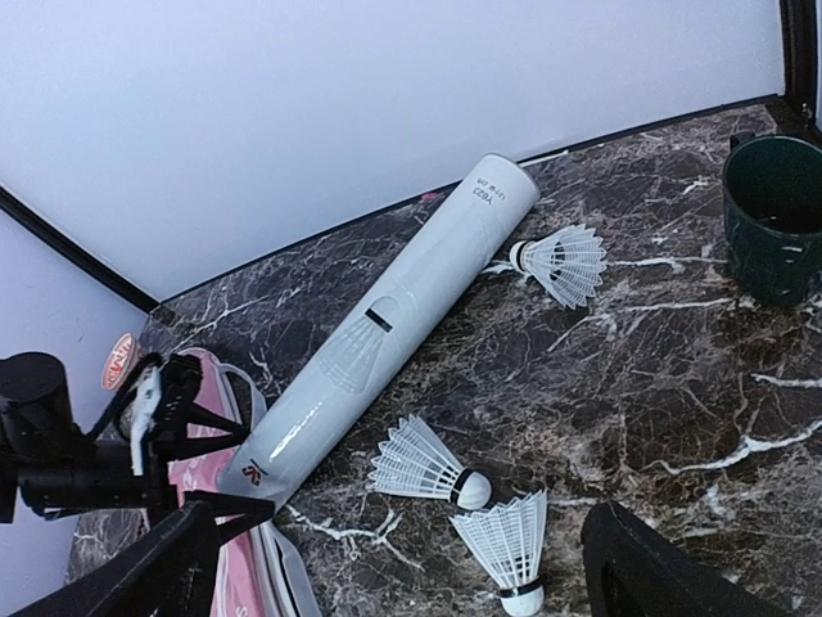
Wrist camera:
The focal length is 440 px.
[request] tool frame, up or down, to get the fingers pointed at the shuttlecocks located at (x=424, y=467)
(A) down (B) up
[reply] (A) down
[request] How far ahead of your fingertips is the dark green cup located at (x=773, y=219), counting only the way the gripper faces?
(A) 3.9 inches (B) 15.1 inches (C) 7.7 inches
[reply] (C) 7.7 inches
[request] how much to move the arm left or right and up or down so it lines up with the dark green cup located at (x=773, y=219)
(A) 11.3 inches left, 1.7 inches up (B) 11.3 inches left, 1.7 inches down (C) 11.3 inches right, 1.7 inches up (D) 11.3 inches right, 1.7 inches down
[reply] (C) 11.3 inches right, 1.7 inches up
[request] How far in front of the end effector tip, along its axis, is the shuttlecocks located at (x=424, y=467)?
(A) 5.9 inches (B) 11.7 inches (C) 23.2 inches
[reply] (A) 5.9 inches
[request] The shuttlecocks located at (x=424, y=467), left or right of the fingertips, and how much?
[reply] 0.6 inches right
